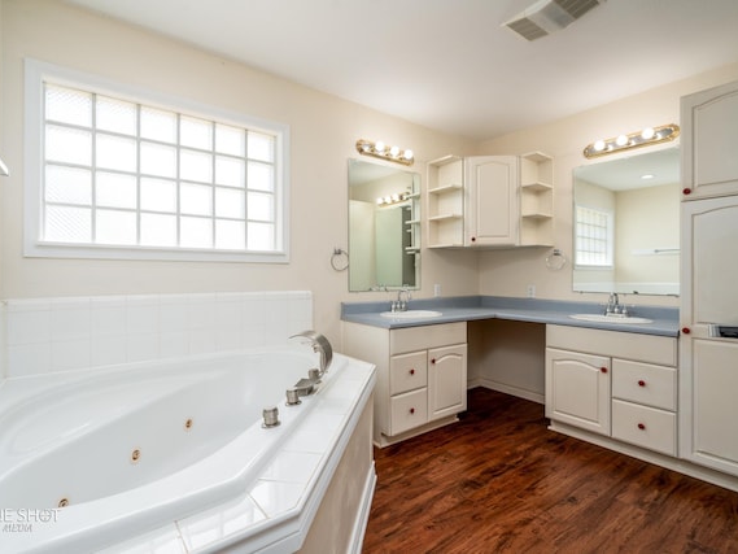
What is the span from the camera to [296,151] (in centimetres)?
253

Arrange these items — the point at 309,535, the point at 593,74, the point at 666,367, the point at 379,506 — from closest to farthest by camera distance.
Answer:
1. the point at 309,535
2. the point at 379,506
3. the point at 666,367
4. the point at 593,74

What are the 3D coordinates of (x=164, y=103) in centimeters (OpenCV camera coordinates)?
(-120, -101, 207)

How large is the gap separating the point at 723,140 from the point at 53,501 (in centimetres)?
328

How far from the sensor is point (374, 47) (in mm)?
2125

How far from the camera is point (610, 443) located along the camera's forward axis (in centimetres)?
230

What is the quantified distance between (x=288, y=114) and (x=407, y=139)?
1.12m

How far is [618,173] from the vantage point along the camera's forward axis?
2711 millimetres

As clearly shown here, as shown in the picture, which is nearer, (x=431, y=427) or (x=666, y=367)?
(x=666, y=367)

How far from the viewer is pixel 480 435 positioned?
8.15ft

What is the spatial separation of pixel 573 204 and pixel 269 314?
8.53 feet

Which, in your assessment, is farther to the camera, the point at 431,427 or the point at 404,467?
the point at 431,427

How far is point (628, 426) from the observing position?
2.17 m

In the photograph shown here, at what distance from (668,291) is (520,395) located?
147 centimetres

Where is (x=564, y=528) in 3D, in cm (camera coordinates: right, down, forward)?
(86, 111, 156)

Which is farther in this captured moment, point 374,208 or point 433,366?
point 374,208

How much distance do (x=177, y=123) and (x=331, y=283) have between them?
1.43 metres

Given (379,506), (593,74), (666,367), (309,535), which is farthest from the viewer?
(593,74)

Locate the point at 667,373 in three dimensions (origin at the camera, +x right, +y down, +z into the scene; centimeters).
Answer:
(170, 55, 202)

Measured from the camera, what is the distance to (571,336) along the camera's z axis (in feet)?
8.01

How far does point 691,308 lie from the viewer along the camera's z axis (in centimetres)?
193

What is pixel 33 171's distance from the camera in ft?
5.68

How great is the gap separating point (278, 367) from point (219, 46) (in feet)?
6.45
